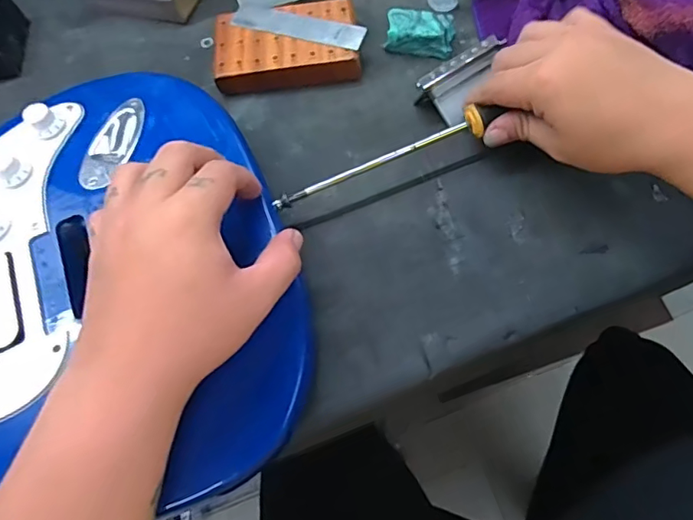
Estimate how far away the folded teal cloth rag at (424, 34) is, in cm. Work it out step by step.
Edges: (387, 29), (455, 38)
Physical span ~ 6.0 cm
Span in the image = sqrt((455 - 387)**2 + (38 - 29)**2) = 69 px
Focal length ~ 510 px
Distance from the camera = focal length * physical span / span in the image = 510 * 6.0 / 69 = 44.3 cm
